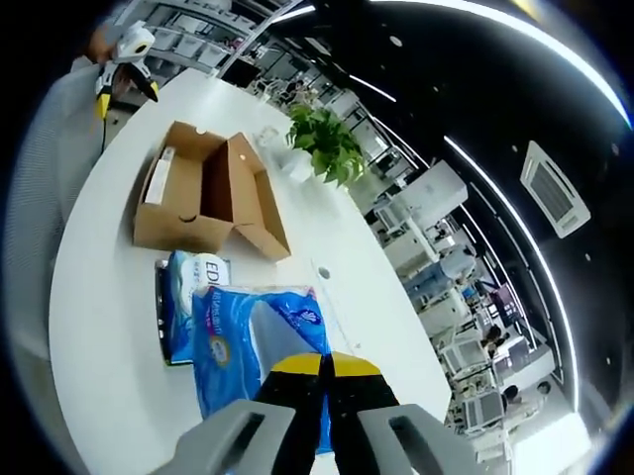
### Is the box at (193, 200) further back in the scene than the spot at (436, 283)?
no

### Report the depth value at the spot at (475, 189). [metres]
around 4.232 m

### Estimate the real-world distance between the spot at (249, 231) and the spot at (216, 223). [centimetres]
around 5.5 cm

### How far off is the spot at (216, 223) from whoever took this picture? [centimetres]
around 26.7 cm

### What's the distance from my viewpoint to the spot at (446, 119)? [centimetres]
around 306.9 cm

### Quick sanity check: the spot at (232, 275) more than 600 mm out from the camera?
no

